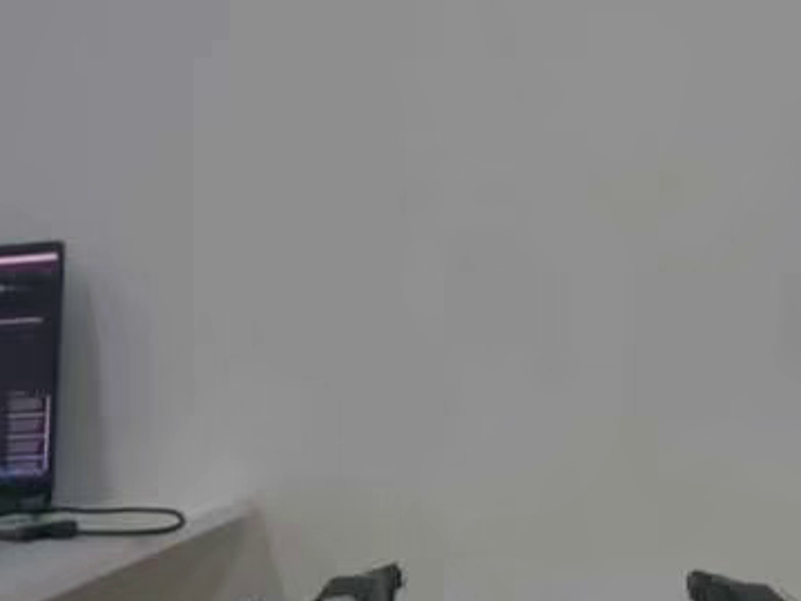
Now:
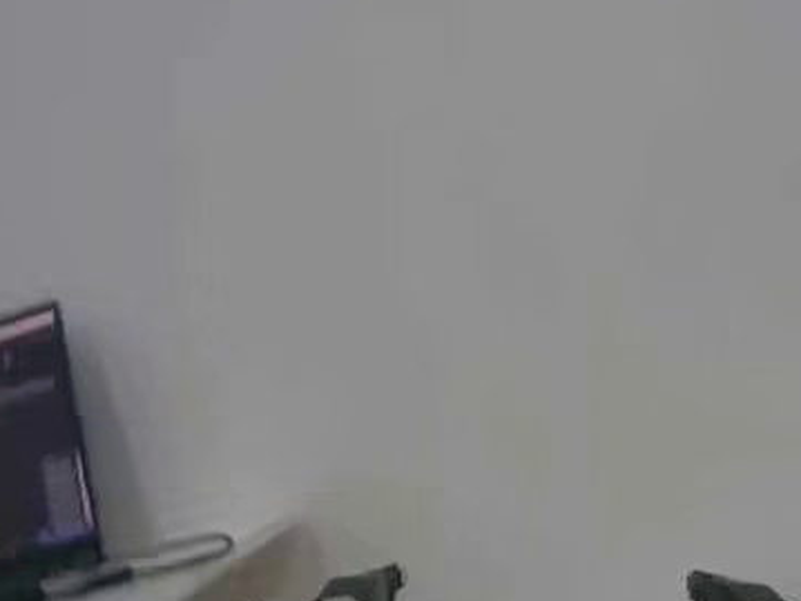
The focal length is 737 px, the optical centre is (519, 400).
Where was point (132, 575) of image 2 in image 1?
[79, 532]
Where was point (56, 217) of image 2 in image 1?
[84, 162]
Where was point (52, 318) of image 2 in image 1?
[55, 257]
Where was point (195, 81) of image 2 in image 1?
[252, 64]
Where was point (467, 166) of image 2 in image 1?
[495, 207]
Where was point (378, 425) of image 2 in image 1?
[353, 434]
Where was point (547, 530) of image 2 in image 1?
[495, 572]
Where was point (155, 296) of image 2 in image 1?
[163, 259]
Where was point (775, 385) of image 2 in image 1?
[742, 480]
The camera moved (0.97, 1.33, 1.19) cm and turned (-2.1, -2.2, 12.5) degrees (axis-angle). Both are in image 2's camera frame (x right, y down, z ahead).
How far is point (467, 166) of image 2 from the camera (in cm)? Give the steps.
Same point in image 1: (495, 207)
Lens distortion: small
Corrected for the turn = (495, 207) rotated by (2.1, 2.2, -12.5) degrees = (478, 185)
Shift in y = 185 − 166 = 19 px
Pixels from centre = 185 − 400 = -215 px
Depth = (focal length × move down − pixels from centre × move ahead) / shift = (737 × 1.33 − (-215) × 1.19) / 19 = (980.21 − (-255.85)) / 19 = 1236.06 / 19 = 65.1 cm
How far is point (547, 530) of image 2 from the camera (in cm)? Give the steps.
Same point in image 1: (495, 572)
Lens distortion: small
Corrected for the turn = (495, 572) rotated by (2.1, 2.2, -12.5) degrees = (558, 542)
Shift in y = 542 − 530 = 12 px
Pixels from centre = 542 − 400 = 142 px
Depth = (focal length × move down − pixels from centre × move ahead) / shift = (737 × 1.33 − 142 × 1.19) / 12 = (980.21 − 168.98) / 12 = 811.23 / 12 = 67.6 cm
